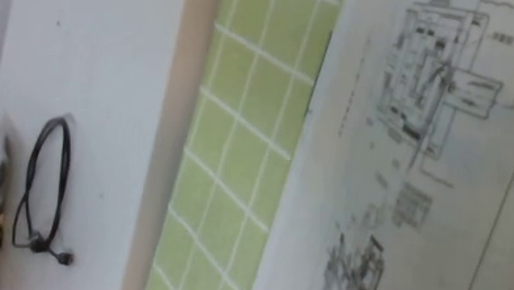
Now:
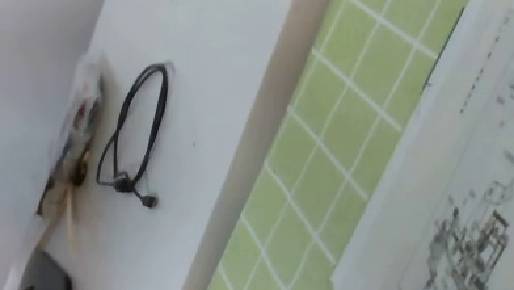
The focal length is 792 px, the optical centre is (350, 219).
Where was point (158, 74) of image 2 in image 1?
[59, 127]
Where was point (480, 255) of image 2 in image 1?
[363, 281]
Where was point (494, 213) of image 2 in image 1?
[371, 237]
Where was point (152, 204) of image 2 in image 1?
[68, 261]
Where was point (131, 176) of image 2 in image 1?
[45, 235]
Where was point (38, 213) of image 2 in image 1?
out of view
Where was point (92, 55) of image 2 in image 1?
out of view
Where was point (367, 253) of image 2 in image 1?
[274, 287]
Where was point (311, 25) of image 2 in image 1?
[198, 62]
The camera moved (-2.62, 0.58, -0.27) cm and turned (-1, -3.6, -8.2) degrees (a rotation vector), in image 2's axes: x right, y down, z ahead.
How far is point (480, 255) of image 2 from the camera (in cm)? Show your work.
Same point in image 1: (363, 281)
Lens distortion: small
Without the rotation = (363, 281) rotated by (1, 3.6, 8.2) degrees = (405, 272)
Shift in x = 405 - 480 = -75 px
Pixels from centre = 405 - 350 = 55 px
Depth = (focal length * move right - pixels from centre * move ahead) / shift = (792 * (-2.62) - 55 * (-0.27)) / (-75) = (-2075.04 - (-14.85)) / (-75) = -2060.19 / (-75) = 27.5 cm
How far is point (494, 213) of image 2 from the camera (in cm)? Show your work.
Same point in image 1: (371, 237)
Lens distortion: small
Without the rotation = (371, 237) rotated by (1, 3.6, 8.2) degrees = (419, 230)
Shift in x = 419 - 494 = -75 px
Pixels from centre = 419 - 350 = 69 px
Depth = (focal length * move right - pixels from centre * move ahead) / shift = (792 * (-2.62) - 69 * (-0.27)) / (-75) = (-2075.04 - (-18.63)) / (-75) = -2056.41 / (-75) = 27.4 cm
